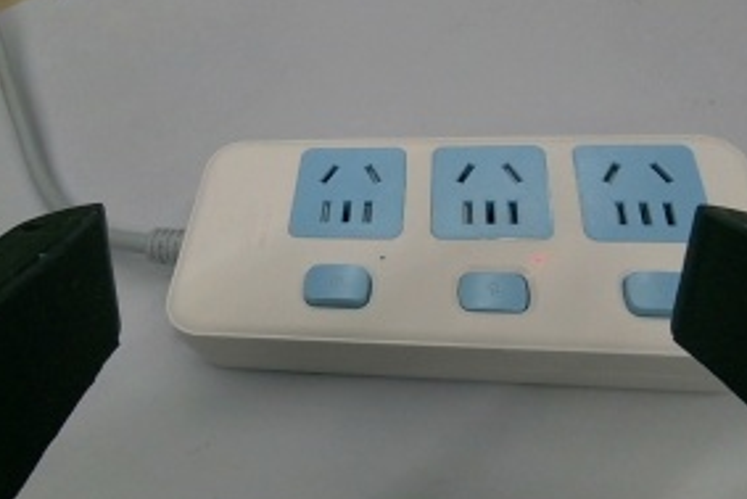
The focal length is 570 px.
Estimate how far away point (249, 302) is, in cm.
16.0
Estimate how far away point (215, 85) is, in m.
0.26
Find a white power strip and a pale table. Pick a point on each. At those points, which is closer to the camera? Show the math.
White power strip: at (460, 262), depth: about 15.7 cm
Pale table: at (587, 19), depth: about 24.5 cm
Compare the depths: 15.7 < 24.5
Answer: white power strip
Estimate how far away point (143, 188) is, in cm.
22.8
